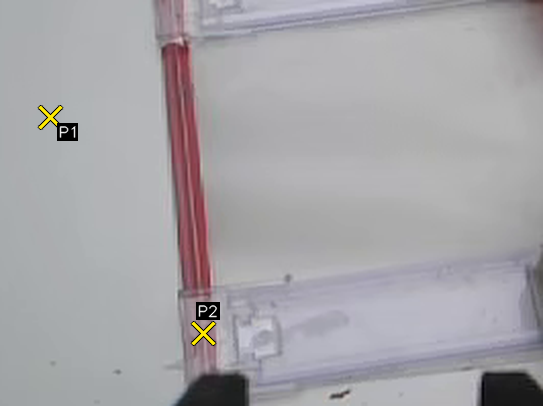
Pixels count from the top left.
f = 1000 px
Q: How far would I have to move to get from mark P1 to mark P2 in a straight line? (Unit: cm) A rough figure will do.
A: 10 centimeters
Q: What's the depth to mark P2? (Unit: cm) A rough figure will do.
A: 34 centimeters
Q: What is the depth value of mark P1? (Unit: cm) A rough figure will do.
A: 38 centimeters
